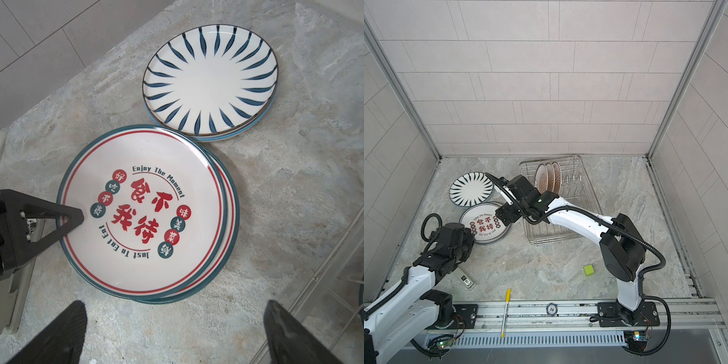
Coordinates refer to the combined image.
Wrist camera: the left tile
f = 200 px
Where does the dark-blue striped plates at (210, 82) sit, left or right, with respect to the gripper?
Right
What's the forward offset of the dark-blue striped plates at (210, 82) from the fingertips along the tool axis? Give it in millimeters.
299 millimeters
